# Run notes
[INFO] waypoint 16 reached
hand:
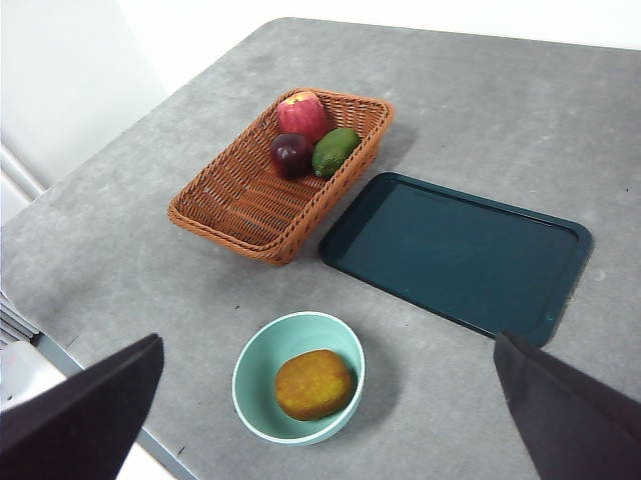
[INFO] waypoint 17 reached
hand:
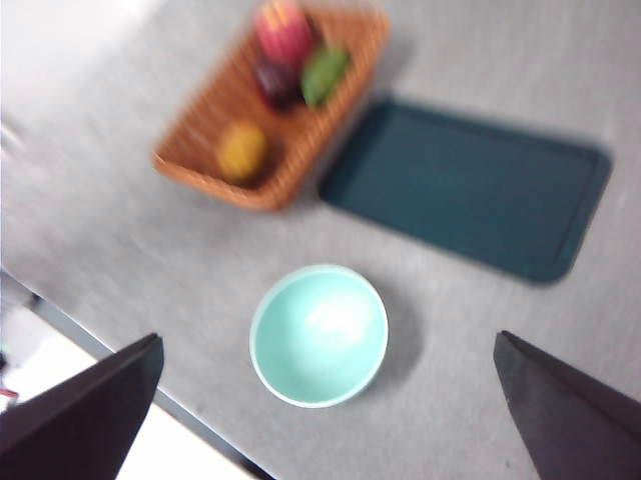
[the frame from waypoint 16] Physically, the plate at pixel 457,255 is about 26.7 cm in length.
